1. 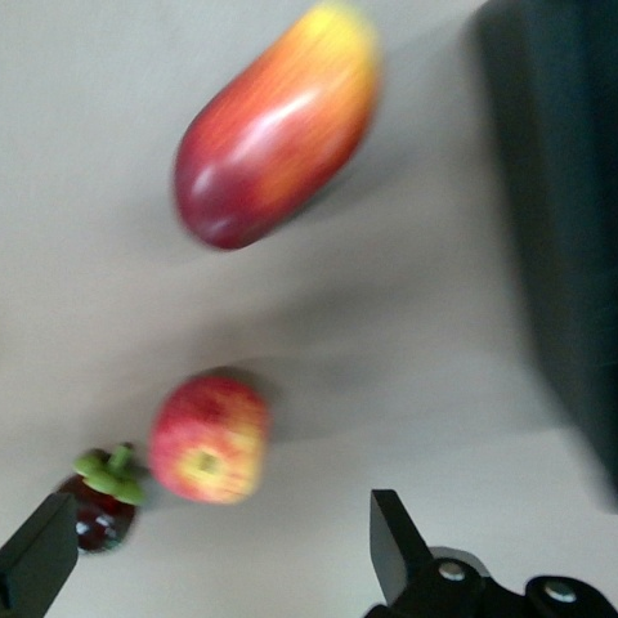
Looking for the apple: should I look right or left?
Left
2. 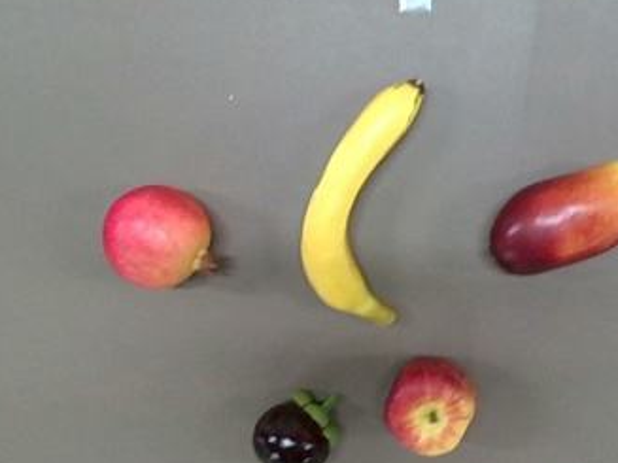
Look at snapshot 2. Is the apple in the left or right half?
Right
